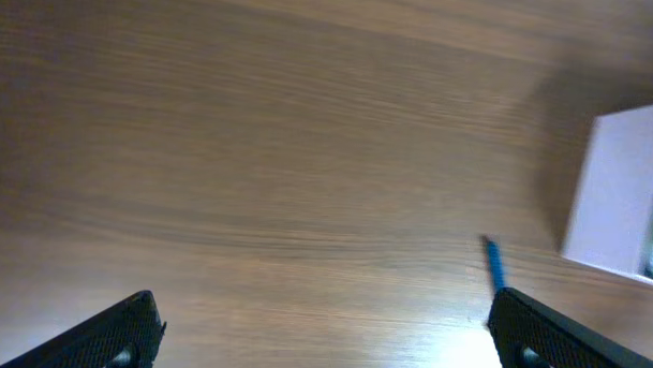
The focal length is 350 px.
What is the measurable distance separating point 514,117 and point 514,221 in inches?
5.12

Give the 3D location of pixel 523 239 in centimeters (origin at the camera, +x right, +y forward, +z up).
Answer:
(24.7, 43.0, -7.0)

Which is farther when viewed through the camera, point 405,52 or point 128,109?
point 405,52

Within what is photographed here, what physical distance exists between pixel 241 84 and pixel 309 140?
9.7cm

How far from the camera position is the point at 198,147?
38.2 centimetres

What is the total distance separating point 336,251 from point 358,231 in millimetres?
35

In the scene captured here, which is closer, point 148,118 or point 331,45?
point 148,118

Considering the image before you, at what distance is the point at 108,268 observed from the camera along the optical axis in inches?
14.44

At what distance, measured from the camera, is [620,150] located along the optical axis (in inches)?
15.90

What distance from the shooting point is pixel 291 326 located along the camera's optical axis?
0.390 metres

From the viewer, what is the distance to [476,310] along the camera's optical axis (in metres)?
0.420

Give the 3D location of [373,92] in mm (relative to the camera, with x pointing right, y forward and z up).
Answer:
(56, 409, 107)

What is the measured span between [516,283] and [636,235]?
0.437 ft

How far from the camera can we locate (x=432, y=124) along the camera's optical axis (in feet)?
1.369

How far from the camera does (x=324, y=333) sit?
0.395 metres

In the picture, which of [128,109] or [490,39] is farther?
[490,39]

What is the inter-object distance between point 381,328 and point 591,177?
0.325 meters

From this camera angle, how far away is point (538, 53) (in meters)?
0.438

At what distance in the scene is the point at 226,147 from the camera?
1.265 feet

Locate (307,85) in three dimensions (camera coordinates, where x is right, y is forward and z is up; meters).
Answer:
(-0.022, 0.399, 0.113)

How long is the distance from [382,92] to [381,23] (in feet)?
0.275
